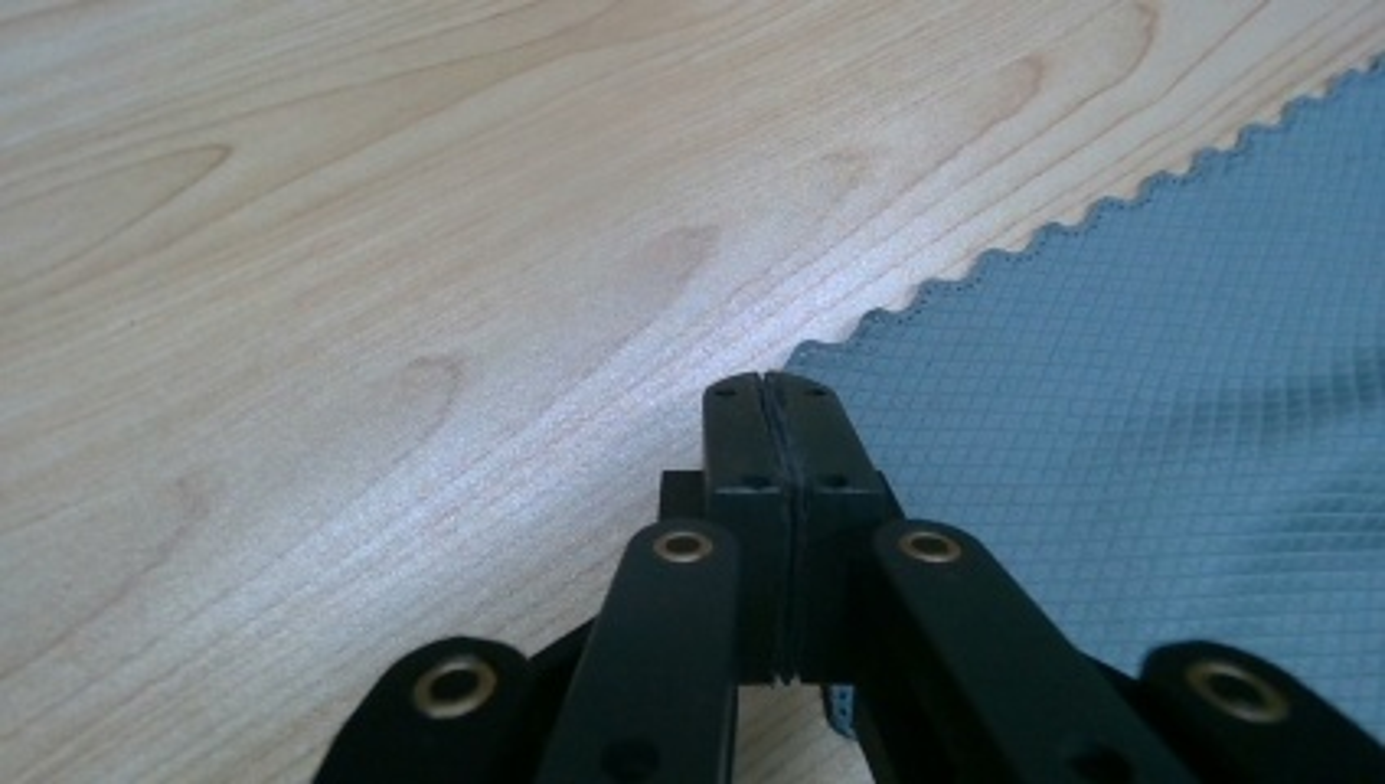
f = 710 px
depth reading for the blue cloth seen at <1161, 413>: 120 millimetres
